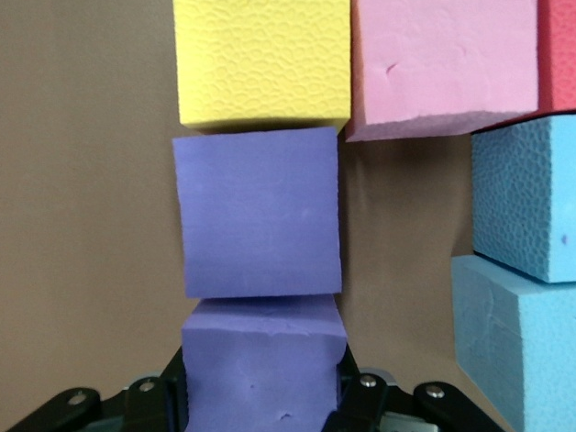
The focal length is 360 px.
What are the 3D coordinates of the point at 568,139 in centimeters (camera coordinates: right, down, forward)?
(9.8, -2.7, 12.3)

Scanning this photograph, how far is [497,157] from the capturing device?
15.8 centimetres

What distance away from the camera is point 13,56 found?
0.188 metres

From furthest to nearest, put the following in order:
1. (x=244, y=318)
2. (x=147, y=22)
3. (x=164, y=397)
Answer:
(x=147, y=22), (x=244, y=318), (x=164, y=397)

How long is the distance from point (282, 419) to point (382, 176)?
0.402 ft

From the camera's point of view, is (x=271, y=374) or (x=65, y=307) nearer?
(x=271, y=374)

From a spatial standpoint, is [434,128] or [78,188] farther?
[78,188]

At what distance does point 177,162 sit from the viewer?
0.412 ft

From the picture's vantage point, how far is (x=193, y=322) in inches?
4.99

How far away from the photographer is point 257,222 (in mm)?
127

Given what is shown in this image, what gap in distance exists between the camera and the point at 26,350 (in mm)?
207

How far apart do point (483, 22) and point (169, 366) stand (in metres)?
0.162

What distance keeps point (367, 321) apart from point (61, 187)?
0.184 metres

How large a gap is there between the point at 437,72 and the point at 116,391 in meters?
0.233

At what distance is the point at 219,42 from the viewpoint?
0.397 ft

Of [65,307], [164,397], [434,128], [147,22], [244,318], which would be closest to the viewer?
[164,397]

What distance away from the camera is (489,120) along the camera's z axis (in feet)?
0.457

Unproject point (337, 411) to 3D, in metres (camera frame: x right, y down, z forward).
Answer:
(0.013, 0.051, 0.092)

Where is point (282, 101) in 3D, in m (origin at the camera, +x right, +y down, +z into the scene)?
(-0.002, -0.039, 0.122)

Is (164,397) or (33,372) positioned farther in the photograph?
(33,372)

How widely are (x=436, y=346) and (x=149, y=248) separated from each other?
0.552 ft

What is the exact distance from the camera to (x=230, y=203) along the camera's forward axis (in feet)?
0.415

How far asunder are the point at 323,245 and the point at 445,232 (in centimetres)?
9.4
